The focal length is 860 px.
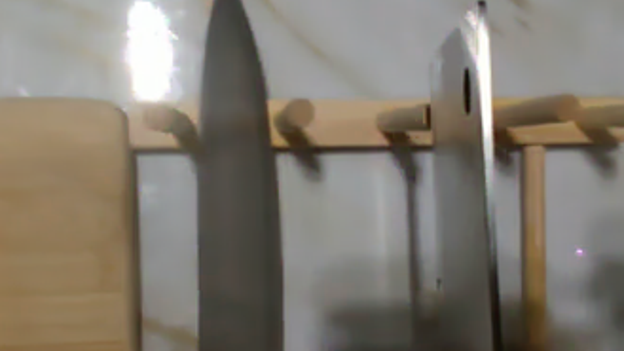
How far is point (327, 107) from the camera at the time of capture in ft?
1.19

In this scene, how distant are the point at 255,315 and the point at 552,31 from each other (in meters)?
0.18

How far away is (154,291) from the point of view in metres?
0.37

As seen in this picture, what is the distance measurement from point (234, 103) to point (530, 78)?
0.14m

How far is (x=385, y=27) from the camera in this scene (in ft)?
1.24

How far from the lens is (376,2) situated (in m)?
0.38

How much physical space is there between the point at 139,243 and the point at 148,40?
8.6cm

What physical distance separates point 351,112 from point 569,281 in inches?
4.94

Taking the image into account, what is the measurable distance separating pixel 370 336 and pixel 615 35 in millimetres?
173

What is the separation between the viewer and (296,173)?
371 mm

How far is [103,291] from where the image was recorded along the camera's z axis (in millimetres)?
346

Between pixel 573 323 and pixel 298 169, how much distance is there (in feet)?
0.47

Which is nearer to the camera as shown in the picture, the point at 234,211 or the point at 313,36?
the point at 234,211

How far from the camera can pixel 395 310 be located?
1.232 feet

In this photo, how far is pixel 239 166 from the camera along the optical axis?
0.34 meters

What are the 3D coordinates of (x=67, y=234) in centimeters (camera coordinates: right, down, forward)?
(-9.8, 2.4, 34.4)

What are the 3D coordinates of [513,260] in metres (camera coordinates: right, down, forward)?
(0.089, 0.038, 0.378)

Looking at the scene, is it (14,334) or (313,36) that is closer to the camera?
(14,334)

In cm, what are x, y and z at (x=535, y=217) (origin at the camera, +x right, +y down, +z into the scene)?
(9.7, 1.8, 37.0)

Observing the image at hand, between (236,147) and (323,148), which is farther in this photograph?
(323,148)

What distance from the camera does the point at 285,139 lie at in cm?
35.0
